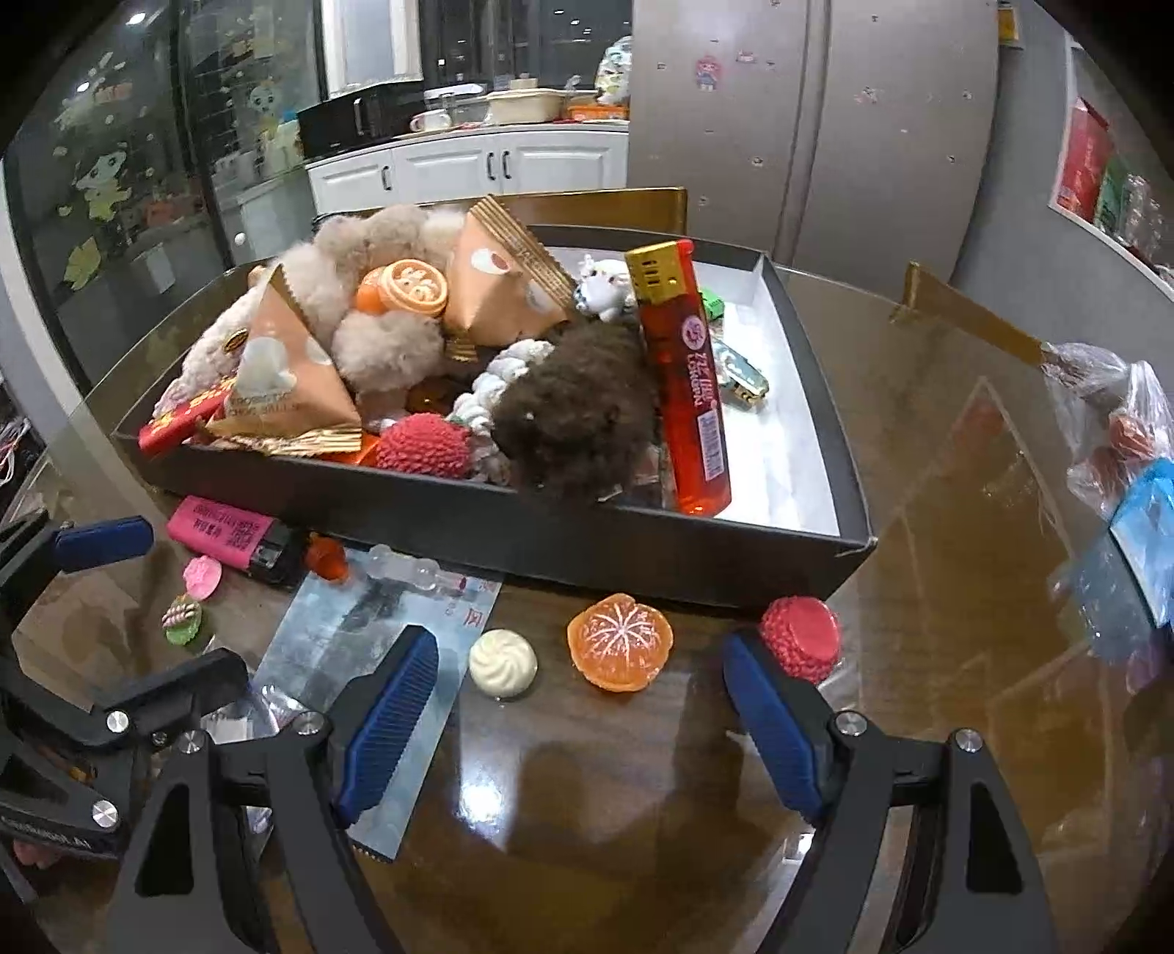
Width across the white sweet at (x=502, y=660), please.
roughly 0.8 in
Which sits closer to the camera, the pink lighter at (x=219, y=529) or the red sweet at (x=800, y=636), in this frame?
It's the red sweet.
